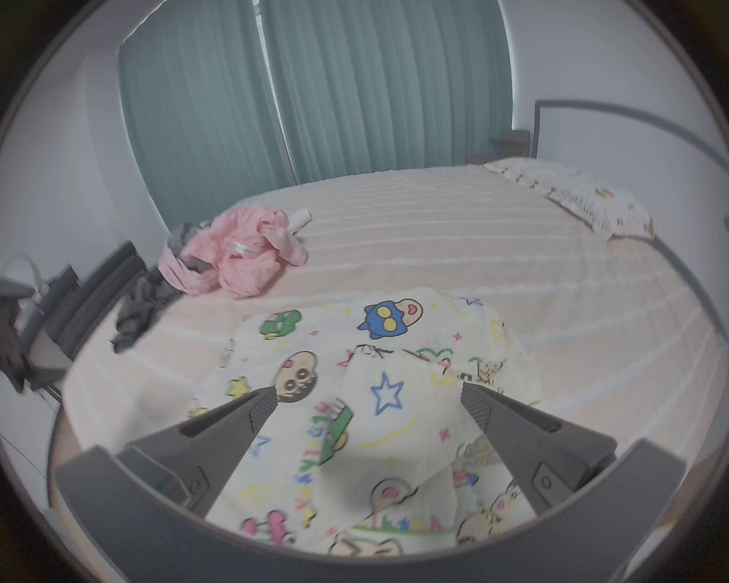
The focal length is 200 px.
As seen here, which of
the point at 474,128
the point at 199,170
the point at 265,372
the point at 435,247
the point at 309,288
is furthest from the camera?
the point at 199,170

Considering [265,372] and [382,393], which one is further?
[265,372]

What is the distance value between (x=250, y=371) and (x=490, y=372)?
8.36 inches

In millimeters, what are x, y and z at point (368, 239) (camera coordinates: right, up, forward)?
(10, 108, 393)

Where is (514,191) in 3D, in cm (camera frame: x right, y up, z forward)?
(52.8, 35.3, 53.9)

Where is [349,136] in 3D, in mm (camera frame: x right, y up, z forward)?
(-99, 1053, 1113)

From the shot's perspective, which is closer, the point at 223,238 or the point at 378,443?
the point at 378,443

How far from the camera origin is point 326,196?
747 millimetres

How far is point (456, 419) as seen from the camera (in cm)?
10.8

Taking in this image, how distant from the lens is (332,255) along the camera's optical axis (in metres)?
0.37

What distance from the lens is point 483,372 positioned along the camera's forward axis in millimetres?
143

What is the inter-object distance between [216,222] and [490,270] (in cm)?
49.4

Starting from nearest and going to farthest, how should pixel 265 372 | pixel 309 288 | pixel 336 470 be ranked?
pixel 336 470
pixel 265 372
pixel 309 288

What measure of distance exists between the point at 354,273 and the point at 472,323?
19.4cm

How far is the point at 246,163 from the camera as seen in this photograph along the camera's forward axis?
1204 mm

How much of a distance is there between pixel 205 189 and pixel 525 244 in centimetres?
214.6

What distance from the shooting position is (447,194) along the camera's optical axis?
0.57m

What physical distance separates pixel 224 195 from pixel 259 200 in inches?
29.28

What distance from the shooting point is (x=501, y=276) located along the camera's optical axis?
25.6 centimetres

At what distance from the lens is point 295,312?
0.22m

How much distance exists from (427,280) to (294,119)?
1.49 m

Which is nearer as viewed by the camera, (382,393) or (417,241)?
(382,393)

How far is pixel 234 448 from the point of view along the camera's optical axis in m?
0.05
